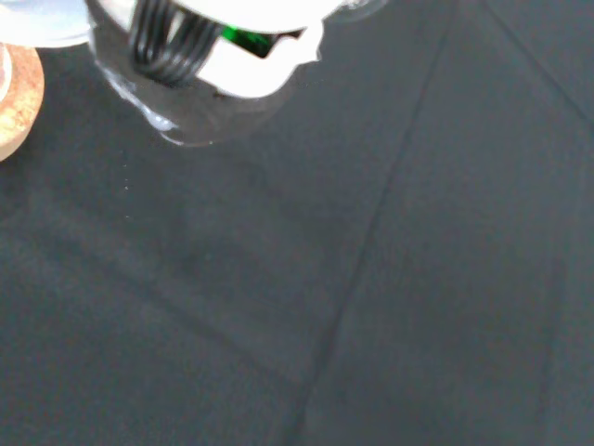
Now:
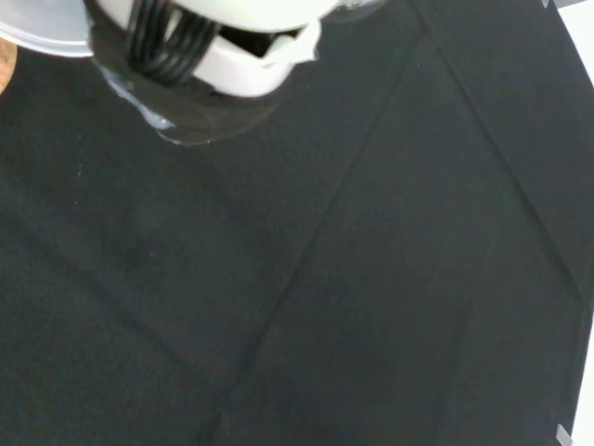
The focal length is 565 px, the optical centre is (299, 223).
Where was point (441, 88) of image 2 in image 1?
[493, 42]
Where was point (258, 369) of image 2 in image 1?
[336, 361]
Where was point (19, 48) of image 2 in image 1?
[49, 75]
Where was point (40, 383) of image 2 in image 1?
[116, 398]
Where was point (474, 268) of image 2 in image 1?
[561, 228]
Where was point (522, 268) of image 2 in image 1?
out of view
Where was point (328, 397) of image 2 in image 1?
[416, 382]
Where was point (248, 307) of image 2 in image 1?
[315, 298]
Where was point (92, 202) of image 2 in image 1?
[142, 213]
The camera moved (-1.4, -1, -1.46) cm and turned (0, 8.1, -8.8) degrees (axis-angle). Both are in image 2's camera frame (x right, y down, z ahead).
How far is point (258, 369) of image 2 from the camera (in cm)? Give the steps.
Match in image 1: (336, 361)
Lens distortion: small
Without the rotation = (336, 361) rotated by (0, -8.1, 8.8) degrees = (235, 359)
Parallax in x = 235 − 258 = -23 px
Pixels from centre = 235 − 299 = -64 px
Depth = (focal length × move right − pixels from centre × move ahead) ÷ parallax = (565 × (-1.4) − (-64) × (-1.46)) ÷ (-23) = (-791 − 93.44) ÷ (-23) = -884.44 ÷ (-23) = 38.5 cm
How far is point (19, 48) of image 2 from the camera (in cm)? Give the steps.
Match in image 1: (49, 75)
Lens distortion: small
Without the rotation = (49, 75) rotated by (0, -8.1, 8.8) degrees = (-25, 18)
Parallax in x = -25 − 19 = -44 px
Pixels from centre = -25 − 299 = -324 px
Depth = (focal length × move right − pixels from centre × move ahead) ÷ parallax = (565 × (-1.4) − (-324) × (-1.46)) ÷ (-44) = (-791 − 473.04) ÷ (-44) = -1264.04 ÷ (-44) = 28.7 cm
